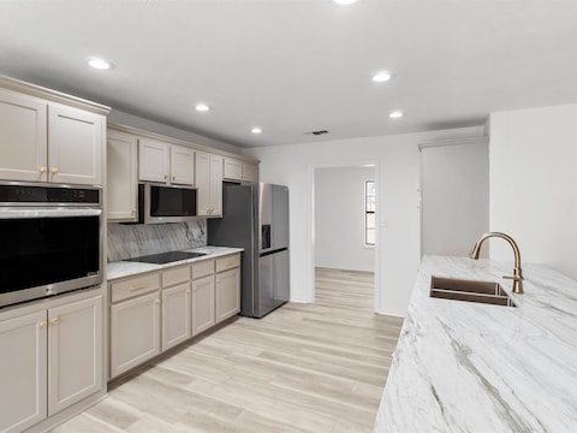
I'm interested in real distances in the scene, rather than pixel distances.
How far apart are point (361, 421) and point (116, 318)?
1.99m

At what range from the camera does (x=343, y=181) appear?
778 cm

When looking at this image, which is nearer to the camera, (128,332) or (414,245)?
(128,332)

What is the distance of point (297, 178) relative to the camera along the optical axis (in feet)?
16.6

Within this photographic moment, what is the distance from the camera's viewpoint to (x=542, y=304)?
1629 mm

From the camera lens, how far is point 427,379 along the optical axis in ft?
3.00

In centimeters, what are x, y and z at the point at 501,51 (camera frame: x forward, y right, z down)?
(208, 131, -102)

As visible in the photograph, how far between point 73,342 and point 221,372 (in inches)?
48.6

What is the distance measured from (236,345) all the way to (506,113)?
365 centimetres

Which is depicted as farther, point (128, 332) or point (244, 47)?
point (128, 332)

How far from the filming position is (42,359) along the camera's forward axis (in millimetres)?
1985

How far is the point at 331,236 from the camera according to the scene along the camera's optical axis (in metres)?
7.95

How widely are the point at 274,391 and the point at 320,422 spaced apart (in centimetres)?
49

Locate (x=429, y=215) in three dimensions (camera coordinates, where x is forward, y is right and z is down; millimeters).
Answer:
(3762, 1580, -7)

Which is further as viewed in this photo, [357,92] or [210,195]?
[210,195]

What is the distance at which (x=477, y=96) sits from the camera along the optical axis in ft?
9.73

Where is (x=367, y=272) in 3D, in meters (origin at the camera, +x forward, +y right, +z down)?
(7.54, 1.78, 1.27)

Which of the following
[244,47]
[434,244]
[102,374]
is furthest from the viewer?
[434,244]

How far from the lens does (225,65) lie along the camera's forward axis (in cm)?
221

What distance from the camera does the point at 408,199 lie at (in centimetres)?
440

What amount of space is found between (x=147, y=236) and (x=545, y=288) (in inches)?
136

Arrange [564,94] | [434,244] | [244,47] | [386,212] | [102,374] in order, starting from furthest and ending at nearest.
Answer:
[386,212], [434,244], [564,94], [102,374], [244,47]

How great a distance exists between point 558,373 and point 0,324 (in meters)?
2.54
